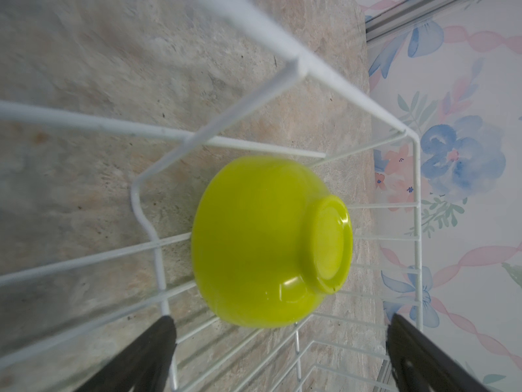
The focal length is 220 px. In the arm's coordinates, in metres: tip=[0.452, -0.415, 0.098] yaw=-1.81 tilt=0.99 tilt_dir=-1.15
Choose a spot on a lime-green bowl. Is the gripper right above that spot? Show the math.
Lime-green bowl: pixel (268, 244)
Spot straight below the gripper: (186, 291)
Error right in the image: about 0.000 m
Error up in the image: about 0.033 m
Image right, in the arm's axes = (cos(yaw), sin(yaw)) = (cos(-1.81), sin(-1.81)) = (-0.237, -0.972)
Image up, in the arm's axes = (-sin(yaw), cos(yaw)) = (0.972, -0.237)
Move = error right * image right + error up * image up = 0.000 * (-0.237, -0.972) + 0.033 * (0.972, -0.237) = (0.032, -0.008) m
Target = tip + move = (0.452, -0.415) + (0.032, -0.008) = (0.484, -0.423) m
Distance to move = sqrt(0.032^2 + (-0.008)^2) = 0.033 m
Lined up (within 0.02 m)? 0.033 >= 0.02, so no
